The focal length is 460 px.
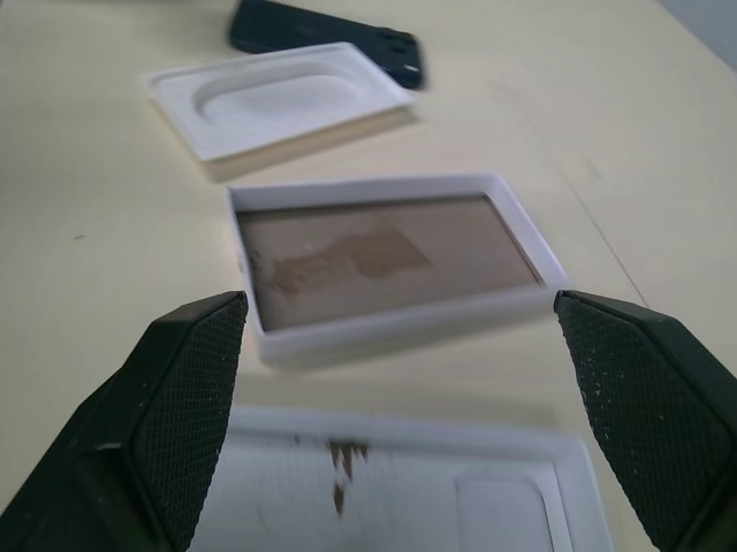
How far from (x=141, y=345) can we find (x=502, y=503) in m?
0.178

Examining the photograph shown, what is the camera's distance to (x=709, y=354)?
2.64 inches

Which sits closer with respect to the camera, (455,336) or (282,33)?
(455,336)

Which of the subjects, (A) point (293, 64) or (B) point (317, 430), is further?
(A) point (293, 64)

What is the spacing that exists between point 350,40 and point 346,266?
0.758 ft

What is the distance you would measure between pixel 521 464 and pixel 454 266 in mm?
115

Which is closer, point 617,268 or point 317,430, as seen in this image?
point 317,430

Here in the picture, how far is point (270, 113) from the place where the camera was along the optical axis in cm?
31.9

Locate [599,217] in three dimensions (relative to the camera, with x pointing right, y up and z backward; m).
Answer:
(0.176, 0.043, -0.336)

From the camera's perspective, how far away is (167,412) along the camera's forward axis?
64mm

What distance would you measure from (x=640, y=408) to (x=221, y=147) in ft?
0.890

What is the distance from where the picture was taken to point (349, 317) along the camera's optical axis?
0.231 m

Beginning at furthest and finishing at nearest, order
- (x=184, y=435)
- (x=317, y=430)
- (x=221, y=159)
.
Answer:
(x=221, y=159) > (x=317, y=430) > (x=184, y=435)

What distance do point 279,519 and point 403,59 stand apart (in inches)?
14.05

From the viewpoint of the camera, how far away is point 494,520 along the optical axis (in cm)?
18.9

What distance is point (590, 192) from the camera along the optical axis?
1.157ft

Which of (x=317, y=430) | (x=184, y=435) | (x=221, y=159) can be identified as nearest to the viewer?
(x=184, y=435)

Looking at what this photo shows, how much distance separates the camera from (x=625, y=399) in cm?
7.6

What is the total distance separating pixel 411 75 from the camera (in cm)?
37.6

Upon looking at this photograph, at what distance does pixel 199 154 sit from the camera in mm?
275

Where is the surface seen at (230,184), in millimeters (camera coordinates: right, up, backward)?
(-79, 55, -271)

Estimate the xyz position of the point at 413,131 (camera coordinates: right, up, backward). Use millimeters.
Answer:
(40, 111, -348)

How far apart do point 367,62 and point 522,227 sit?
18.1 cm
